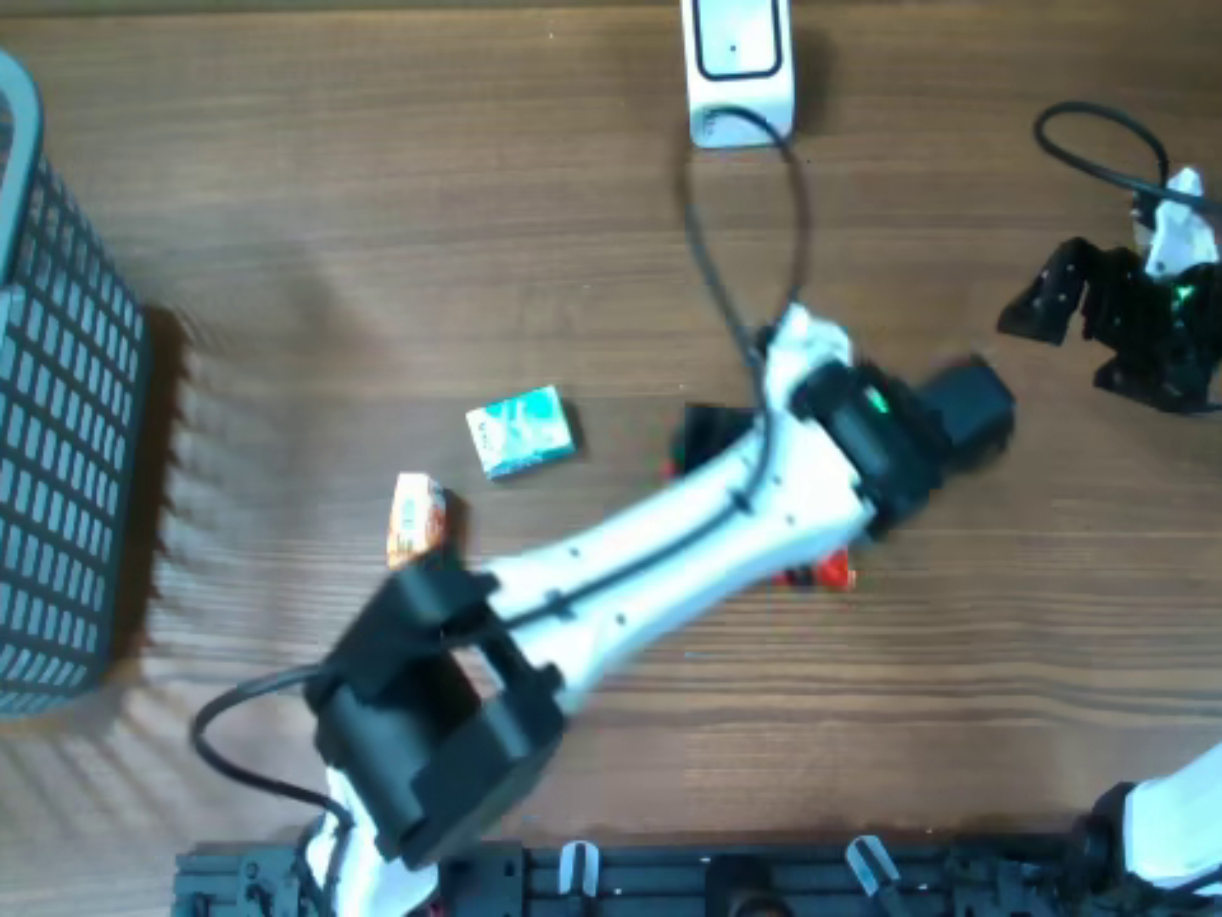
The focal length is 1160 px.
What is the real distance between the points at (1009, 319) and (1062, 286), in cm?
6.6
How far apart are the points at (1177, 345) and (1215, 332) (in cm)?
2.7
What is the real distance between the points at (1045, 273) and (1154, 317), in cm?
8.0
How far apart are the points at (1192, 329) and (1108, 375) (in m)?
0.147
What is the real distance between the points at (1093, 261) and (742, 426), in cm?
26.0
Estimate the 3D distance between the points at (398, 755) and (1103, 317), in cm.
50.0
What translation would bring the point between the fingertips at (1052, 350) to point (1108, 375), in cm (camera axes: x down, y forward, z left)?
1.8, 0.9, -4.4
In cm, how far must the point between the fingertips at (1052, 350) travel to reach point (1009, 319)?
5.6
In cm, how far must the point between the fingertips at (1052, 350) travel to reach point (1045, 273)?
8.3
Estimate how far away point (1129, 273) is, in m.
0.738
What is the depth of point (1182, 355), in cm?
72.0
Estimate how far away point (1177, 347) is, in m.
0.716
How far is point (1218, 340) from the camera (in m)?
0.692
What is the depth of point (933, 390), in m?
0.614
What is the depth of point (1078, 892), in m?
0.722
